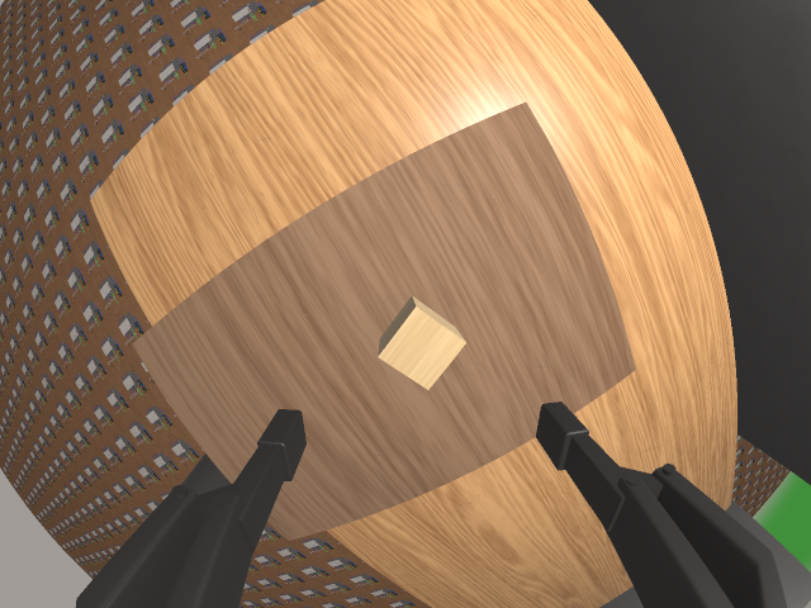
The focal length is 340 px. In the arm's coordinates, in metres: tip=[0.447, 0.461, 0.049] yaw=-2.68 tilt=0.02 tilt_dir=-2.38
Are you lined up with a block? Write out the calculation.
Block: at (420, 343)
Spot straight below the gripper: (408, 344)
Offset right in the image ≈ 0.008 m
Offset up in the image ≈ 0.000 m
Image right, in the arm's axes = (cos(yaw), sin(yaw)) = (cos(-2.68), sin(-2.68)) = (-0.895, -0.445)
Image up, in the arm's axes = (-sin(yaw), cos(yaw)) = (0.445, -0.895)
Move = offset right * image right + offset up * image up = 0.008 * (-0.895, -0.445) + 0.000 * (0.445, -0.895) = (-0.007, -0.004) m
Target = tip + move = (0.447, 0.461) + (-0.007, -0.004) = (0.440, 0.457) m
Length of the move = sqrt((-0.007)^2 + (-0.004)^2) = 0.008 m
Lined up (within 0.02 m)? 0.008 < 0.02, so yes
